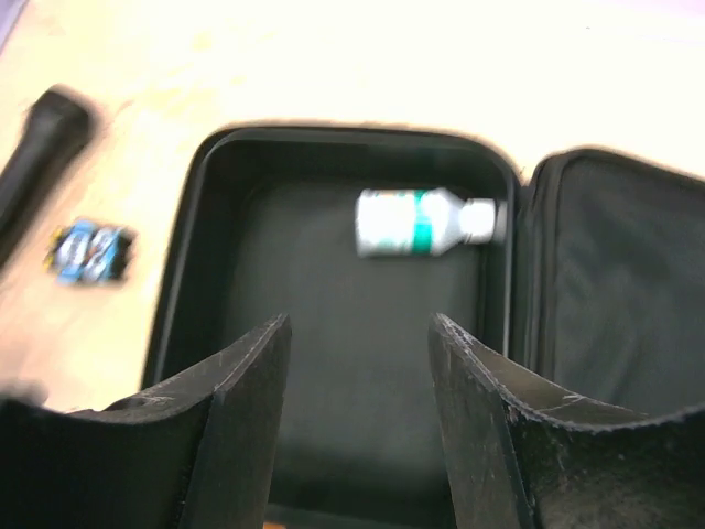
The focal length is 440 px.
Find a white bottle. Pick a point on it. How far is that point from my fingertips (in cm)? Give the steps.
Where the fingertips would meet: pixel (357, 323), depth ≈ 14.9 cm
White bottle: pixel (398, 223), depth ≈ 31.6 cm
Ahead = object depth − fingertip depth = 31.6 − 14.9 = 16.7 cm
Right of the fingertips ≈ 2.8 cm
Down from the fingertips ≈ -5.3 cm
Total distance = √(ahead² + right² + down²) = √(16.7² + 2.8² + (-5.3)²) = 17.7 cm
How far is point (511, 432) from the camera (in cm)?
6.6
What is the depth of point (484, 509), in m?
0.082
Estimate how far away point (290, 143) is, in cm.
31.7
